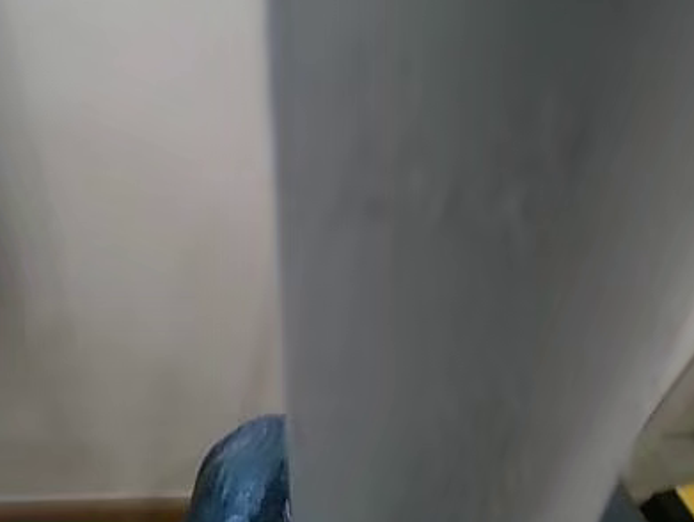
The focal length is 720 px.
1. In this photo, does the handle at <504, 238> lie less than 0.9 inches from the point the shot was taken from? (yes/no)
No
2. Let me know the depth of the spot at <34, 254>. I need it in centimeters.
56.5 centimeters
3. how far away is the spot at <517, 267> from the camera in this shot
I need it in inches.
2.0 inches
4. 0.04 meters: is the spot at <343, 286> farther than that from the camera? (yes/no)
Yes
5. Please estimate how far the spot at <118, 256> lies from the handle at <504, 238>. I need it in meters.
0.578 meters
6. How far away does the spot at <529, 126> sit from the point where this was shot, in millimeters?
46 millimeters
